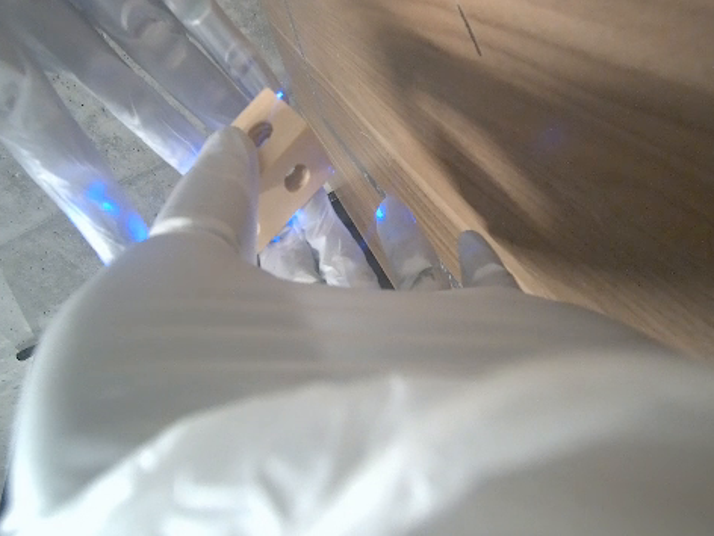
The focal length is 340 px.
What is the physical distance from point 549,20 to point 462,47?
0.169 feet

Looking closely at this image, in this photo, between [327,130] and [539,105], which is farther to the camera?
[327,130]

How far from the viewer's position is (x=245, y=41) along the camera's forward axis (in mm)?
156

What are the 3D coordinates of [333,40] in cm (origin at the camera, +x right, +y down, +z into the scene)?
(-2.2, -19.8, 32.6)

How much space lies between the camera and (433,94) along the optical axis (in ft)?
0.648

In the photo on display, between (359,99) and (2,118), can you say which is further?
(359,99)

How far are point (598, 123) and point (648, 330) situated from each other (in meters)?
0.074

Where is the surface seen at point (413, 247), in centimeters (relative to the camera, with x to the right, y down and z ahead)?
(2.7, -0.9, 16.0)

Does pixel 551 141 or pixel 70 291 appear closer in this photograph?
pixel 551 141

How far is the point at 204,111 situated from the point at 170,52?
24 mm

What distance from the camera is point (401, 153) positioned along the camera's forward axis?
0.285 meters

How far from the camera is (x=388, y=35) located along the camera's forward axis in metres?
0.219

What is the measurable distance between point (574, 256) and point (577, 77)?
6.7 centimetres

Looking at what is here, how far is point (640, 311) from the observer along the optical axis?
0.410 ft

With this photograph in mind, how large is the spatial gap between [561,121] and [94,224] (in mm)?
169

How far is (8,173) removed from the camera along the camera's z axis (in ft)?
1.964

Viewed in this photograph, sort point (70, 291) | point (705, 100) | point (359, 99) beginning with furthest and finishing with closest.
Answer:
point (70, 291)
point (359, 99)
point (705, 100)

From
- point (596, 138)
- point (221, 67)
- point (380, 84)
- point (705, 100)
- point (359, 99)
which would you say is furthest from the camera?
point (359, 99)

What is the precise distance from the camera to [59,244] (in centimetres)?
71.3

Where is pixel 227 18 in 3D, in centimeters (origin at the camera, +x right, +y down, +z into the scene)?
(-5.6, -10.0, 15.1)

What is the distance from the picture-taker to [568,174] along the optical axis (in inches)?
5.10

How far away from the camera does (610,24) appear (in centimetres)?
9.4
